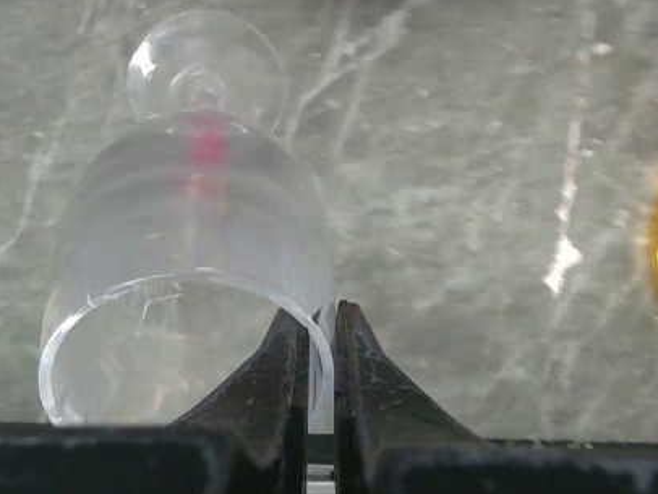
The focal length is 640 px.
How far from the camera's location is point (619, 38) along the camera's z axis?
0.358 metres

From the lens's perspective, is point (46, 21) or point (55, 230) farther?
point (55, 230)

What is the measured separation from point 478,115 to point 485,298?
4.50 inches

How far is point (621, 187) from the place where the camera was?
1.253 feet

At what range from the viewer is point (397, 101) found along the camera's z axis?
14.48 inches

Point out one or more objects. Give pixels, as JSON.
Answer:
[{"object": "clear wine glass", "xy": [190, 261]}]

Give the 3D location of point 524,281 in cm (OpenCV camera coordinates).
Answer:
(12.2, 2.1, 39.8)

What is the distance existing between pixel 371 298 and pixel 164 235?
28.5 cm

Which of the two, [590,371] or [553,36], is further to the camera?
[590,371]

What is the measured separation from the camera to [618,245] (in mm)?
392

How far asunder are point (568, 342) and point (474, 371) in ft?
0.207

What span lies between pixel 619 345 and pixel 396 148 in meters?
0.196

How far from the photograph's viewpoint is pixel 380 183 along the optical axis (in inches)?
14.99

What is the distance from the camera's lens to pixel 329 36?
35.8cm

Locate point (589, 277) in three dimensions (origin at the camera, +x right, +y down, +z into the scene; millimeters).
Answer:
(163, 19, 397)

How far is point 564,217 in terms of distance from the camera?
0.387 m

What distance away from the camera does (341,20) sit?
35.5 cm

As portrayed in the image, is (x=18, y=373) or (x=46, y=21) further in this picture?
(x=18, y=373)
